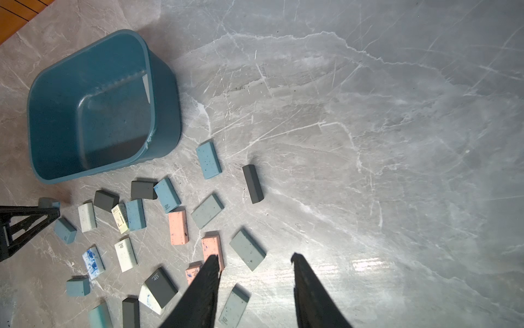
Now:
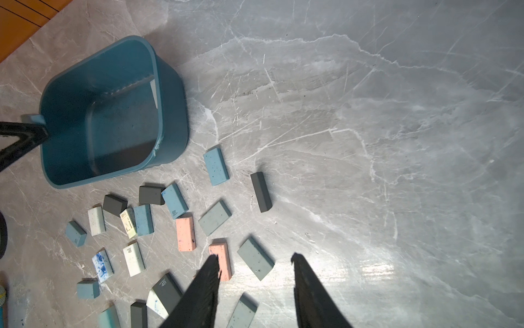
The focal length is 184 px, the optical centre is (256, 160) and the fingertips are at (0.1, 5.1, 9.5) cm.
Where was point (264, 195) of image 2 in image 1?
[255, 187]
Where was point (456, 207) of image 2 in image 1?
[436, 195]
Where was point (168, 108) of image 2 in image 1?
[161, 102]
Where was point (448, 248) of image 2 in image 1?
[428, 234]
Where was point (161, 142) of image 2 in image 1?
[153, 135]
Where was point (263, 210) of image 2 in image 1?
[255, 202]
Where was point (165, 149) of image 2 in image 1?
[157, 143]
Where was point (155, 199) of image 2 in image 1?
[147, 193]
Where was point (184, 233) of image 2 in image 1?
[177, 227]
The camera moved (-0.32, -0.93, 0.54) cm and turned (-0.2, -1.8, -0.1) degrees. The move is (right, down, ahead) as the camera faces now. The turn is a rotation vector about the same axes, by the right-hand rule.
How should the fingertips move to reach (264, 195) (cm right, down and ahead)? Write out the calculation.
In image 1: (255, 187)
Lens distortion: small
Without the rotation = (255, 187) rotated by (0.2, 1.8, 0.1) degrees = (261, 186)
Parallax in y = 186 - 195 = -9 px, too small to triangulate
Estimated depth ~ 22.3 cm
Right of the camera ~ 1.0 cm
Down from the camera ~ 4.0 cm
From the fingertips = (right, down, depth) - fingertips = (1.0, 4.0, 22.3) - (0.1, 5.1, 9.5) = (0.9, -1.1, 12.8) cm
Would the fingertips close on that exact spot? no
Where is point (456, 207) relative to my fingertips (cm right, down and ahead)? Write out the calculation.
In image 1: (436, 195)
Lens distortion: small
Without the rotation = (436, 195) rotated by (0.2, 1.8, 0.1) degrees = (447, 196)
Parallax in y = 196 - 207 = -11 px
Pixels from centre = 196 - 160 = 36 px
Depth = (focal length * move down - pixels from centre * move ahead) / parallax = (184 * (-0.93) - 36 * 0.54) / (-11) = (-171.12 - 19.44) / (-11) = -190.56 / (-11) = 17.3 cm
Right of the camera ~ 18.9 cm
Down from the camera ~ 4.2 cm
From the fingertips = (right, down, depth) - fingertips = (18.9, 4.2, 17.3) - (0.1, 5.1, 9.5) = (18.8, -0.9, 7.8) cm
Would the fingertips close on that exact spot? no
